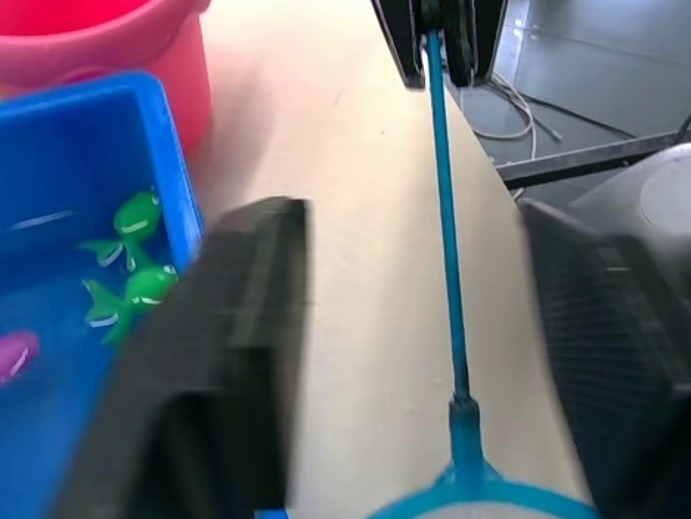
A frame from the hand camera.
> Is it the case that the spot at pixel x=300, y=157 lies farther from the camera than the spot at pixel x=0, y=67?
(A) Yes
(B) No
(A) Yes
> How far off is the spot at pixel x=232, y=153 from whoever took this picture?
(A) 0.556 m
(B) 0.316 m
(B) 0.316 m
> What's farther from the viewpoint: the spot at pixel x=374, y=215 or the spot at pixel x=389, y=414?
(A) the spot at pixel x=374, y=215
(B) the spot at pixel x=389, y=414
(A) the spot at pixel x=374, y=215
